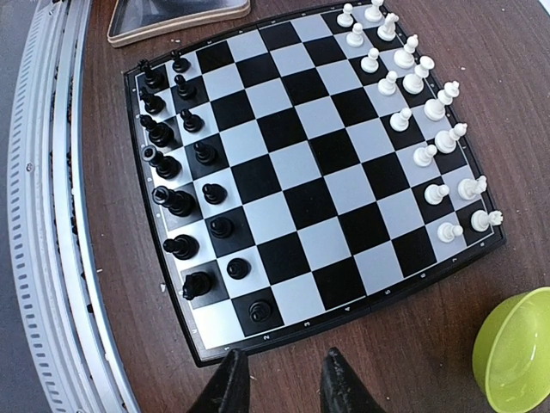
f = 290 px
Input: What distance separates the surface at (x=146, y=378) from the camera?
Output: Around 213 millimeters.
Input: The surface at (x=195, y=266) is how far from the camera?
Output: Around 211 millimeters.
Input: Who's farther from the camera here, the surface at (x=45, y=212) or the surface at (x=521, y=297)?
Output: The surface at (x=45, y=212).
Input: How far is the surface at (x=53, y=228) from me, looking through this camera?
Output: Around 239 millimeters.
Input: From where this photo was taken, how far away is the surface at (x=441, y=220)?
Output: Around 209 millimeters.
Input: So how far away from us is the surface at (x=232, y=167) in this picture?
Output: Around 223 millimeters.
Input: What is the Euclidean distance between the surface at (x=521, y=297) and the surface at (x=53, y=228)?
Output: Around 434 millimeters.
